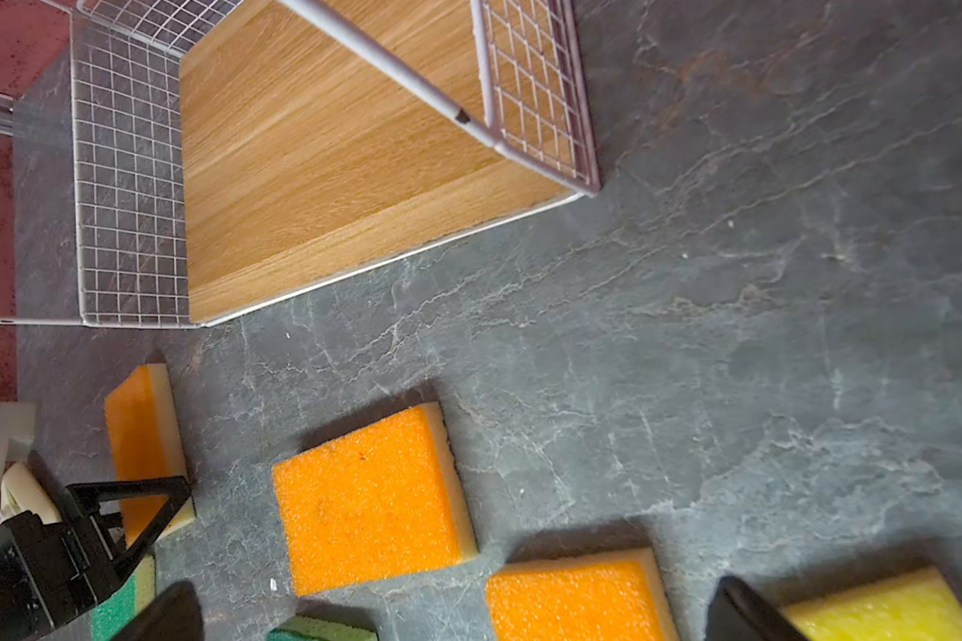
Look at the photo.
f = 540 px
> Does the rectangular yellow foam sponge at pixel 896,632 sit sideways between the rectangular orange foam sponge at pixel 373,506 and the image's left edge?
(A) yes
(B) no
B
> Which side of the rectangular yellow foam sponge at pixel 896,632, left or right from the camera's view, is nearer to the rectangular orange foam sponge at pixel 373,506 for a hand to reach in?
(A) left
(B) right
A
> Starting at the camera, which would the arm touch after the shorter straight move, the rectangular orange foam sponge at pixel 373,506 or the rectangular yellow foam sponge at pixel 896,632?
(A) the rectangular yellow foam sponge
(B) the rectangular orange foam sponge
A
